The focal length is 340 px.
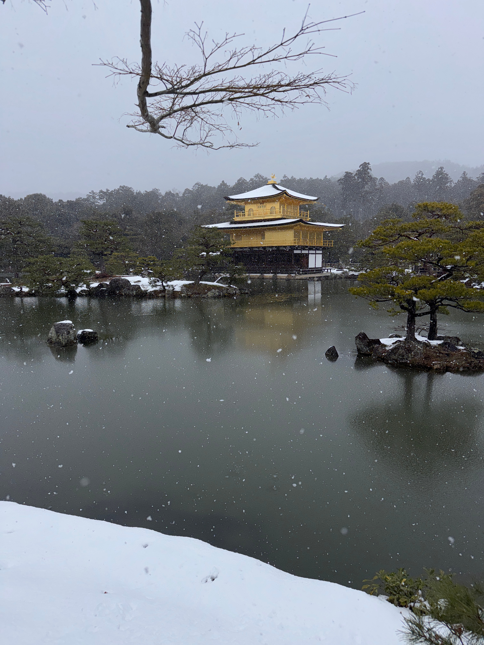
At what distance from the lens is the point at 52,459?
465 cm

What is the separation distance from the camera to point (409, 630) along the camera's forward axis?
1704mm

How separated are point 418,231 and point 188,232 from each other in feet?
98.6

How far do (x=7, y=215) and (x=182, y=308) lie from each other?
2388 cm

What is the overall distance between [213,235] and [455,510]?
1889 centimetres

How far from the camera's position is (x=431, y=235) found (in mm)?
8148

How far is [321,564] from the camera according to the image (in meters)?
3.06

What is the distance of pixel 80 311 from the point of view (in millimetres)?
15648

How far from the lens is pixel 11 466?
4.51 m

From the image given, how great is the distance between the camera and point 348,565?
3.04 m

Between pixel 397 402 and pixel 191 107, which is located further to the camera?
pixel 397 402

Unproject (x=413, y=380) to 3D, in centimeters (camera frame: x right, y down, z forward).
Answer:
(360, 121, 716)

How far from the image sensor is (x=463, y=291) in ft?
24.1

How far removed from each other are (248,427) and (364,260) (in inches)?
1036

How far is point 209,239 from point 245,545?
19.0m

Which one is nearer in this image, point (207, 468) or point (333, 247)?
point (207, 468)

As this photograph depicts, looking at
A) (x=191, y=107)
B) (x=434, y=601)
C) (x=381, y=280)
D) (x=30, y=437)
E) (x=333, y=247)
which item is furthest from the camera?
(x=333, y=247)

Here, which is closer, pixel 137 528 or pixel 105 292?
pixel 137 528

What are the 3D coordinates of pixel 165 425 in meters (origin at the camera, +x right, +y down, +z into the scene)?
(-1.22, 1.65, 5.46)

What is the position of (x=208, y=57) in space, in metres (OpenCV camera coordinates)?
(-0.25, -1.96, 2.52)

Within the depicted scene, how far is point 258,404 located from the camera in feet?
20.2

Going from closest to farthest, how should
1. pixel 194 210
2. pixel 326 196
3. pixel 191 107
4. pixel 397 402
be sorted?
pixel 191 107, pixel 397 402, pixel 194 210, pixel 326 196

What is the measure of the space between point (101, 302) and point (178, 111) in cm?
1715
